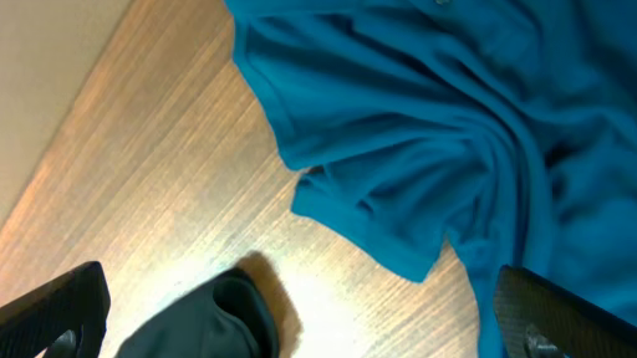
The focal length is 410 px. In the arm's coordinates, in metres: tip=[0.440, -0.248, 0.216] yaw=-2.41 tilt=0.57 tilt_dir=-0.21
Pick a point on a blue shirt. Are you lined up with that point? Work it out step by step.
Blue shirt: at (472, 50)
Going straight down, the gripper lands at: (414, 188)
Error right in the picture ~ 0.040 m
Error up in the picture ~ 0.098 m
Picture right, in the arm's axes = (cos(yaw), sin(yaw)) = (cos(-2.41), sin(-2.41)) = (-0.744, -0.668)
Picture up, in the arm's axes = (-sin(yaw), cos(yaw)) = (0.668, -0.744)
Move = error right * picture right + error up * picture up = 0.040 * (-0.744, -0.668) + 0.098 * (0.668, -0.744) = (0.036, -0.100) m
Target = tip + move = (0.440, -0.248) + (0.036, -0.100) = (0.476, -0.348) m
Length of the move = sqrt(0.036**2 + (-0.100)**2) = 0.106 m
Lined up (within 0.02 m)? 0.106 >= 0.02, so no
